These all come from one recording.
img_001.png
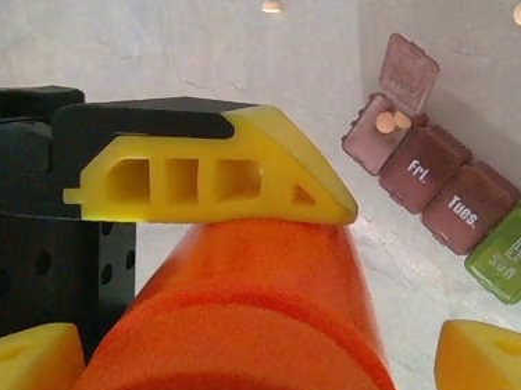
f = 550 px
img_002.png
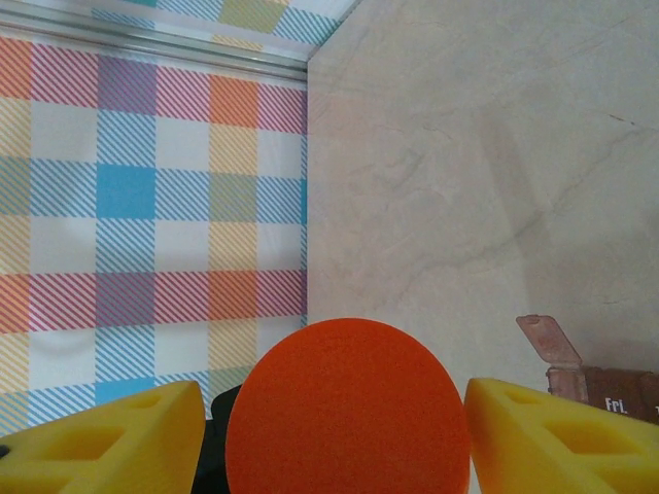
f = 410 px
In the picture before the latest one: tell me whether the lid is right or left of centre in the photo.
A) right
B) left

A

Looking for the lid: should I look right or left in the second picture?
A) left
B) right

B

